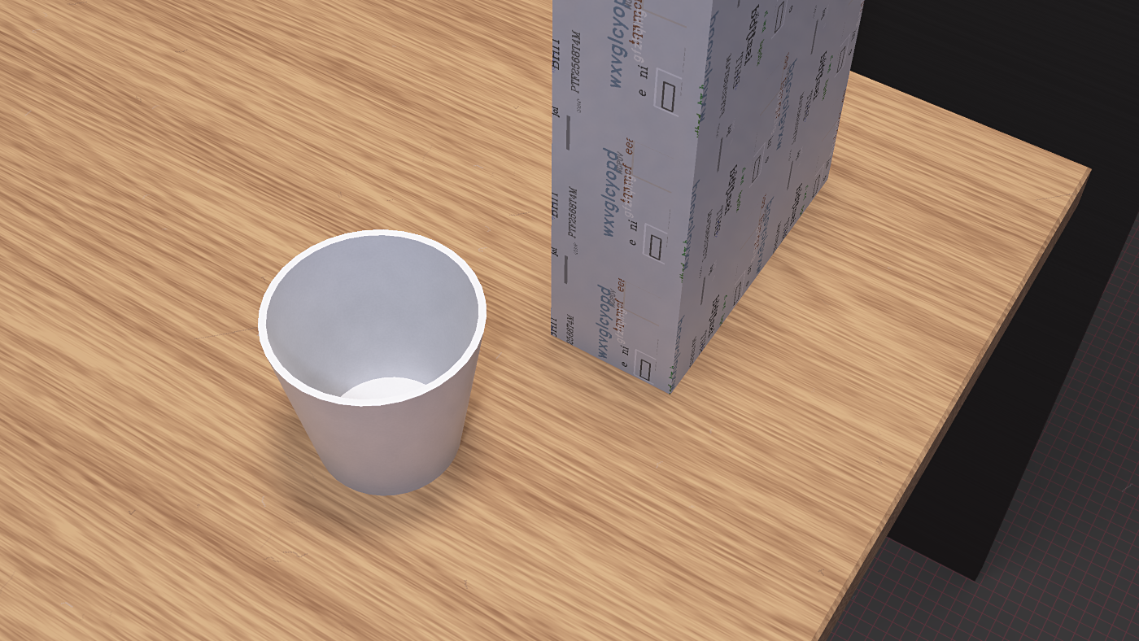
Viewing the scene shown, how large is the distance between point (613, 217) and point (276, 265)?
188 millimetres

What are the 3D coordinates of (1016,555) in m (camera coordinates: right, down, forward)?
(0.477, 0.250, 1.639)

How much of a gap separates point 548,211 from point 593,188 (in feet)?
0.453

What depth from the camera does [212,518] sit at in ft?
2.061

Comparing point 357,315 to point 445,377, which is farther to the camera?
point 357,315

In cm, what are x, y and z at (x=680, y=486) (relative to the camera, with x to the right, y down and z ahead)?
(4.6, 6.9, 64.1)

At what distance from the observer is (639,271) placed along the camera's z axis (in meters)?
0.621

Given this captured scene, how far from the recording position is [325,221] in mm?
732

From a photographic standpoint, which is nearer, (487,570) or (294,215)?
(487,570)

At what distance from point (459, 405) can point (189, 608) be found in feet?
0.433

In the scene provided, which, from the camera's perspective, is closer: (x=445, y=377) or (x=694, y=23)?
(x=694, y=23)

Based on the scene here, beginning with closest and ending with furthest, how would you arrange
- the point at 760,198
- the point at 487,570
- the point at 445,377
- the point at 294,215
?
the point at 445,377 < the point at 487,570 < the point at 760,198 < the point at 294,215

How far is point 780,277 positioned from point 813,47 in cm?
12.5

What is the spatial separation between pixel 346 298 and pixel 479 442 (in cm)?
8.3

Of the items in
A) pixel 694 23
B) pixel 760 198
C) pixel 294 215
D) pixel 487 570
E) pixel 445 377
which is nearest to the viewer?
pixel 694 23

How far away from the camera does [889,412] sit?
2.185 feet

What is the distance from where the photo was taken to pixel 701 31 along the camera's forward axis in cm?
51.3

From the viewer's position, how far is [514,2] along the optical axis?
0.835 metres

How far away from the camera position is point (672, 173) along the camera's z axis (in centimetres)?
57.0

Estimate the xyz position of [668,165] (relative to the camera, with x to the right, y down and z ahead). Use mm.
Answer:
(37, -57, 568)

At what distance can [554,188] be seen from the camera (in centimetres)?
61.5

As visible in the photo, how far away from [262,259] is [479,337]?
0.571ft

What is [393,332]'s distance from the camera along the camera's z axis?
0.652 meters
